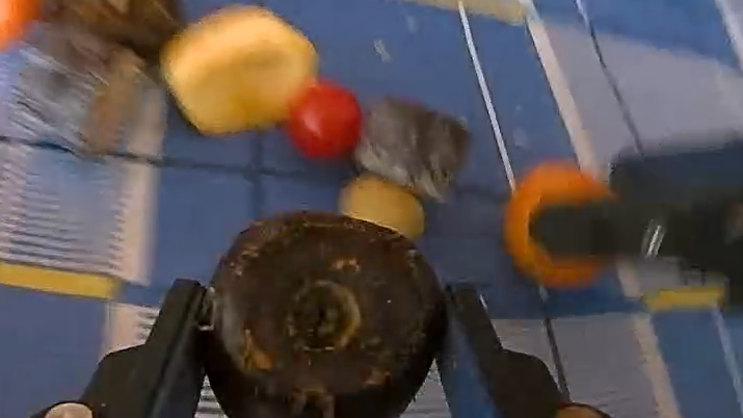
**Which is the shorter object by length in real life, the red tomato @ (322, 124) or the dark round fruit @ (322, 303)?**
red tomato

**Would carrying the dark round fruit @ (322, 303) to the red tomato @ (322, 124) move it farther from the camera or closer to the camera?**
farther

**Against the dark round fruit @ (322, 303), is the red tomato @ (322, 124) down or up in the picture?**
up

